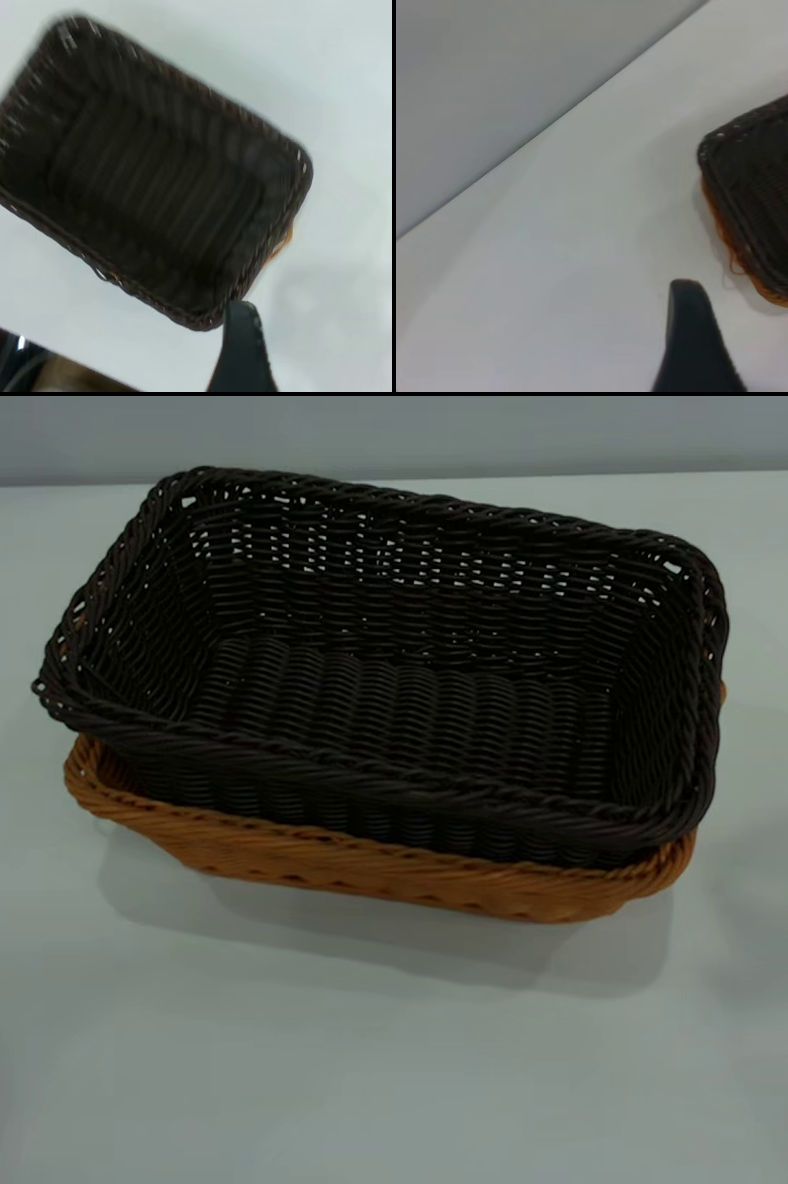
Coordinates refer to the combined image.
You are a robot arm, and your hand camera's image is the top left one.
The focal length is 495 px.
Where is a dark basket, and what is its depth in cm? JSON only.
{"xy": [145, 173], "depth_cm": 59.3}
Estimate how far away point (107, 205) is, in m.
0.59
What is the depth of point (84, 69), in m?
0.55
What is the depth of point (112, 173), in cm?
59.9
